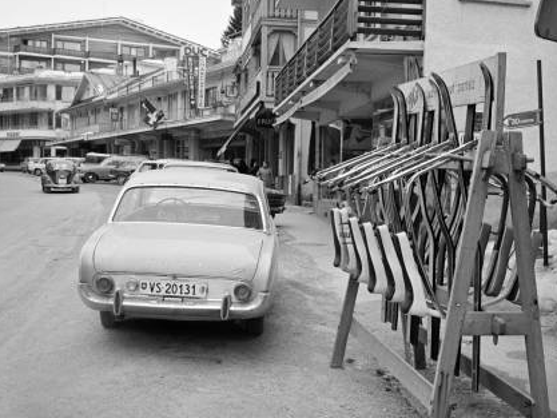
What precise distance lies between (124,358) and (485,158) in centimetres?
351

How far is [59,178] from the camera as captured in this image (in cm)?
3355

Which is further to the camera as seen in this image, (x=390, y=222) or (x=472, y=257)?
(x=390, y=222)

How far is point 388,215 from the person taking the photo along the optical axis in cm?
544

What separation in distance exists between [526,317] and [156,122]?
2000 inches

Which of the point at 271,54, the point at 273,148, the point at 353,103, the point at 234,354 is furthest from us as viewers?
the point at 273,148

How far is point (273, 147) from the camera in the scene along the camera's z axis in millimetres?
37809

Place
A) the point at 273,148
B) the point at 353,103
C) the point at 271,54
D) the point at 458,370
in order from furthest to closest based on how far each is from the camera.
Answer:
the point at 273,148 → the point at 271,54 → the point at 353,103 → the point at 458,370

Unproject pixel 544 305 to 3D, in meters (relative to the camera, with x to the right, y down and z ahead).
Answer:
(2.78, 1.01, 8.09)

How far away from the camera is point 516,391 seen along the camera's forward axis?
4188 mm

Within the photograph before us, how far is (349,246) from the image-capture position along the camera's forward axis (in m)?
5.65

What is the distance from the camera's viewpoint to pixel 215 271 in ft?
20.4

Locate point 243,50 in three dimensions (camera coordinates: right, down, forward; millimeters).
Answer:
(-1758, -8088, 40247)

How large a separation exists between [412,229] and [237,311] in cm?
172

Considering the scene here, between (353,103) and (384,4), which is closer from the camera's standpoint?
(384,4)

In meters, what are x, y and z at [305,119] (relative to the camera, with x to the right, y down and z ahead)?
(0.95, -3.17, 27.90)

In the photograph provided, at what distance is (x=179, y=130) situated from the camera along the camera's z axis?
54.4 meters

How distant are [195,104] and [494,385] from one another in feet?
149

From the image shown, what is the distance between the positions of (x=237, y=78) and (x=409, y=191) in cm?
4197

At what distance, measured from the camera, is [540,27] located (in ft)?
19.4

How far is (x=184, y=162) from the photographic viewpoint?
13155 millimetres

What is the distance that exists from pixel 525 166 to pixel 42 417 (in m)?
3.17

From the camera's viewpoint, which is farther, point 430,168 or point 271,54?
point 271,54
